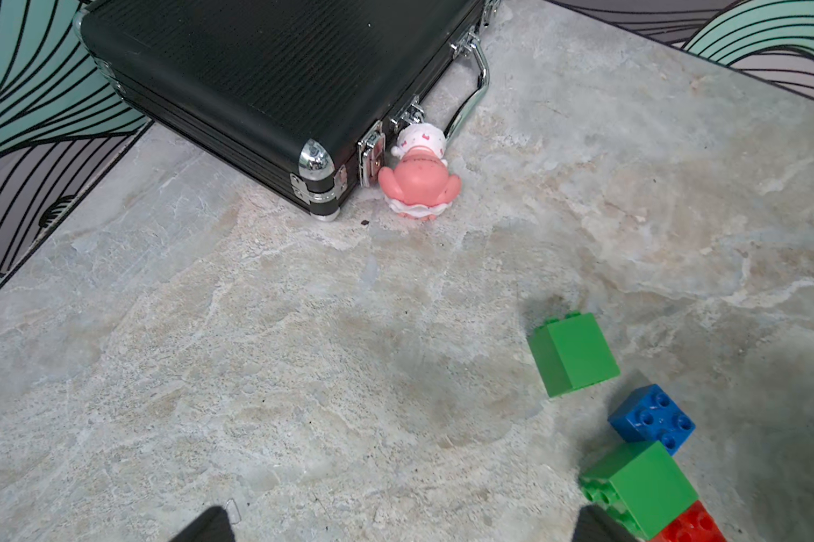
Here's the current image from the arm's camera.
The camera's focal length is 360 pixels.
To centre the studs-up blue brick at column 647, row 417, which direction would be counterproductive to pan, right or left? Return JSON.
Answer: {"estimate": "left"}
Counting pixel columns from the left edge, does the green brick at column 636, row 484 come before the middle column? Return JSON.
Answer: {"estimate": "no"}
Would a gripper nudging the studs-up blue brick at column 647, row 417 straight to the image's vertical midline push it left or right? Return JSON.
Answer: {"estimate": "left"}
